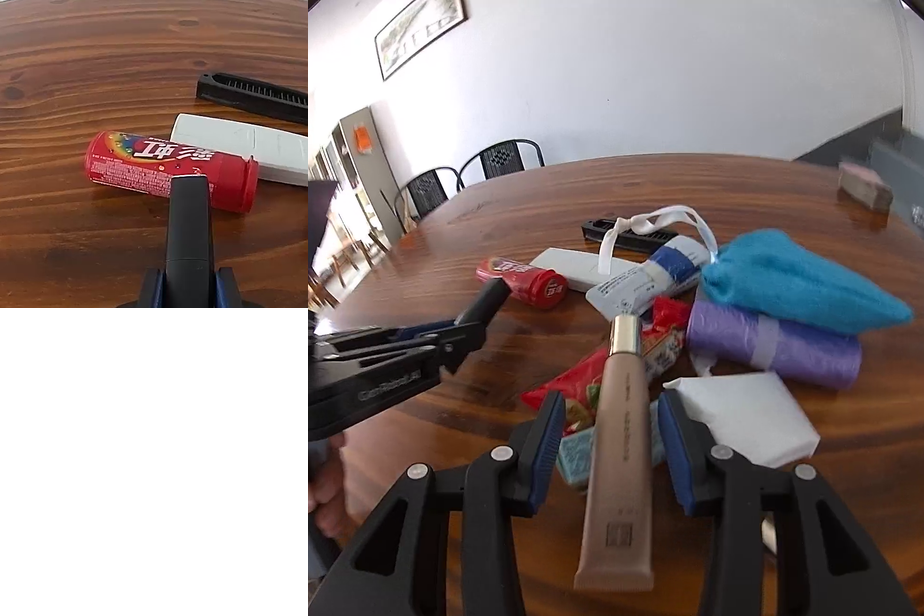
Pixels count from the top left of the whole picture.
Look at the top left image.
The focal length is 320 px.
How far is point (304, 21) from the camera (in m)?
0.421
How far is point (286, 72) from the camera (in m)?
0.295
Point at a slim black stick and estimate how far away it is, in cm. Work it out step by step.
Position in the image: (187, 265)
Opposite edges: (164, 273), (213, 273)
Span in the image = 213 - 164 = 49 px
Actual span: about 1.8 cm
Depth = focal length * actual span / span in the image = 320 * 1.8 / 49 = 11.8 cm
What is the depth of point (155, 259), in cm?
15.6
